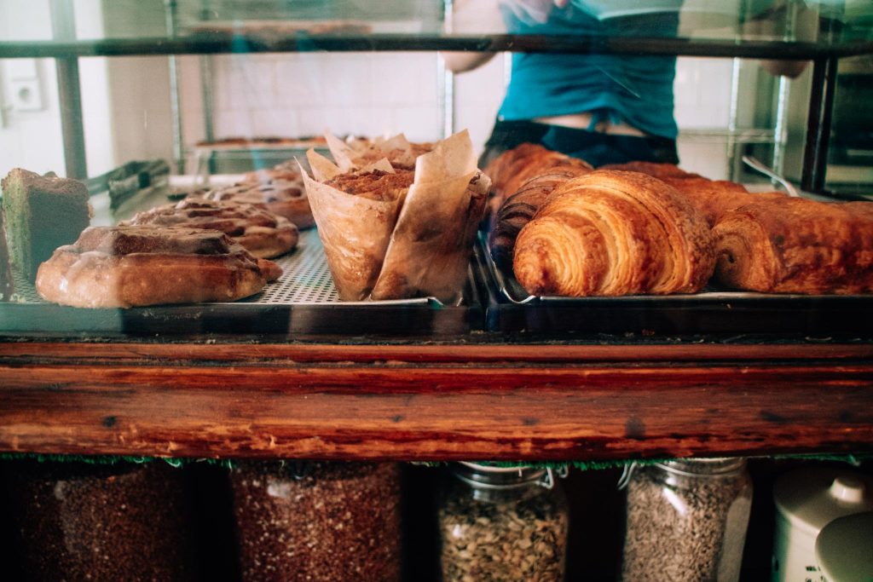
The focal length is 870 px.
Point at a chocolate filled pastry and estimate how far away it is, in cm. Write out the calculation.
Pixel: (151, 267)
Edges: (37, 273), (277, 266)
Apparent size = √((277 − 37)² + (273 − 266)²) = 240 px
Physical size ≈ 12.2 cm
Depth = focal length × physical size ÷ apparent size = 870 × 12.2 ÷ 240 = 44.2 cm
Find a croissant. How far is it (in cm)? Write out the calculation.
Pixel: (614, 240)
Edges: (516, 244), (710, 237)
Apparent size = √((710 − 516)² + (244 − 237)²) = 194 px
Physical size ≈ 9.6 cm
Depth = focal length × physical size ÷ apparent size = 870 × 9.6 ÷ 194 = 43.1 cm
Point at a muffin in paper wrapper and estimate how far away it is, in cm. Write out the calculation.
Pixel: (401, 225)
Edges: (325, 251), (487, 192)
Apparent size = √((487 − 325)² + (251 − 192)²) = 172 px
Physical size ≈ 9.1 cm
Depth = focal length × physical size ÷ apparent size = 870 × 9.1 ÷ 172 = 46.0 cm
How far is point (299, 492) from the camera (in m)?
0.47
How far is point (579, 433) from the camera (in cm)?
41.9
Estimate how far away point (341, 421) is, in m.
0.42
